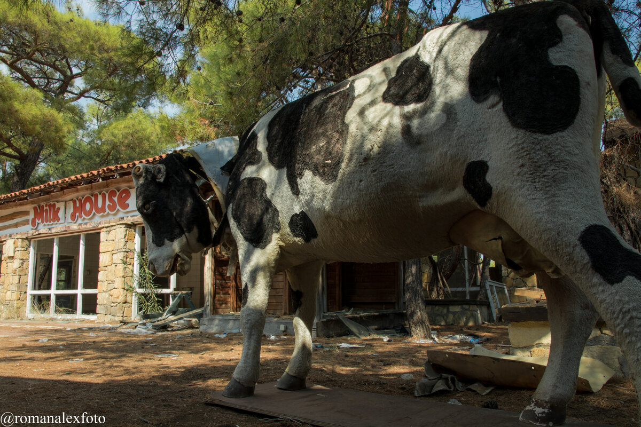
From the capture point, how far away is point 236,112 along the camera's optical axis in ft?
21.2

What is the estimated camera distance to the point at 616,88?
175 centimetres

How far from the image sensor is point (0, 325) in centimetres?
984

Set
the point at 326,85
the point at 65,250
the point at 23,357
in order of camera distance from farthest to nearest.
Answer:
the point at 65,250
the point at 326,85
the point at 23,357

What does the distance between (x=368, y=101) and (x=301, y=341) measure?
1.73 metres

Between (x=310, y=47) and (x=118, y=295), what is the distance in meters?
7.44

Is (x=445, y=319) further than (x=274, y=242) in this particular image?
Yes

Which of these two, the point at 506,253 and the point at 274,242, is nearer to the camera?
the point at 506,253

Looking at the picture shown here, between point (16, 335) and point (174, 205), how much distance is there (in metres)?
6.58

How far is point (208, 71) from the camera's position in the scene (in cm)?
1047

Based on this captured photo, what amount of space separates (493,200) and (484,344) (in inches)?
220

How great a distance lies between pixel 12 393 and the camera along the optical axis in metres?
3.10

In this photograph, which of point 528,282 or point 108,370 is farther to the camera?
point 528,282

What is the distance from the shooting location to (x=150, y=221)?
3.11m

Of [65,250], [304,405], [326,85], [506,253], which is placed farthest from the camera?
[65,250]

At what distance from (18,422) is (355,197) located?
2173mm

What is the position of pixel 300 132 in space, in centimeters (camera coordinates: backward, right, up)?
(-251, -11, 46)

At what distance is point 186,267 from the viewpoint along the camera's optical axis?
125 inches

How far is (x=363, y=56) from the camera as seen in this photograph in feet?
25.8

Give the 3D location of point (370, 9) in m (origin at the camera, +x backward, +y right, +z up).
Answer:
(-5.47, 0.62, 2.53)

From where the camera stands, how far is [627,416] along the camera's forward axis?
8.66 ft

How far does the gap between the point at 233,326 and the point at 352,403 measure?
6300 mm

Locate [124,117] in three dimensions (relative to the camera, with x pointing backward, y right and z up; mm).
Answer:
(-18469, -8222, 4016)
